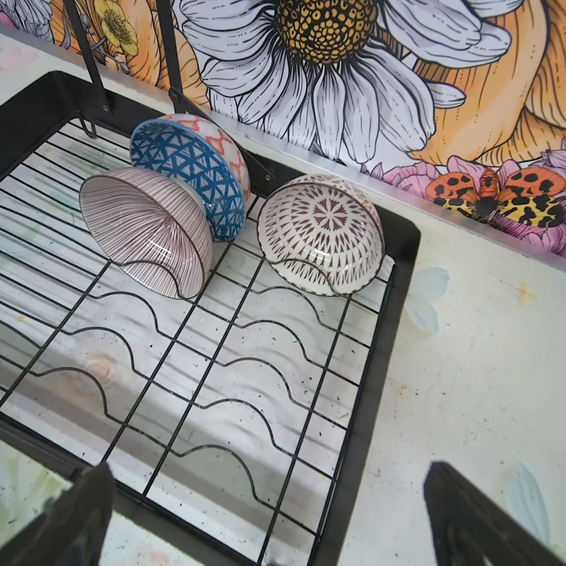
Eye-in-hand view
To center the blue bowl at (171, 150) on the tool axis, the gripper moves 0.077 meters to the left and 0.073 meters up.
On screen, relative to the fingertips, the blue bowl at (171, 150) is higher.
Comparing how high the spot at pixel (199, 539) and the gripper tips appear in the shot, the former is lower.
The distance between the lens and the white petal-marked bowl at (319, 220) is 0.311 meters.
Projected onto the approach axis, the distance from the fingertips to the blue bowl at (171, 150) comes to 0.218 meters.
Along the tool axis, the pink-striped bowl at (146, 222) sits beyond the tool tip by 0.233 meters.
